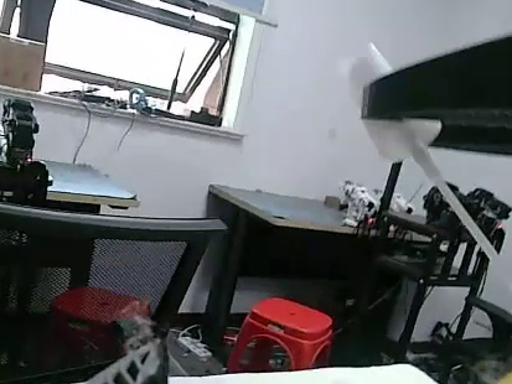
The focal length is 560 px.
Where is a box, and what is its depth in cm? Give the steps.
Location: (17, 58)
Edges: (13, 87), (23, 38)
Size in the image = √((23 - 13)² + (87 - 38)²) = 50 px
Real size ≈ 16.1 cm
Depth = focal length · real size / size in the image = 560 · 16.1 / 50 = 180.3 cm
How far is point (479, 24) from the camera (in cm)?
259.0
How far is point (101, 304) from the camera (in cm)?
73.6
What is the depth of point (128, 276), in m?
0.724
